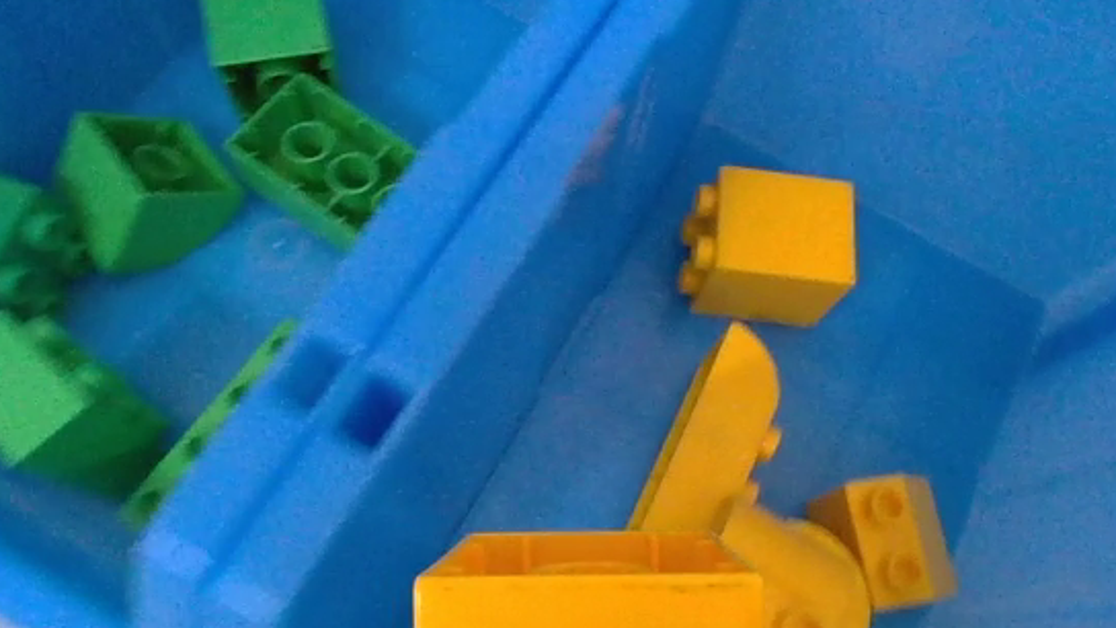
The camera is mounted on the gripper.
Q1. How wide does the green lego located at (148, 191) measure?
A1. 3.9 cm

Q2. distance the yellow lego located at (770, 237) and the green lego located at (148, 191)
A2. 16.4 cm

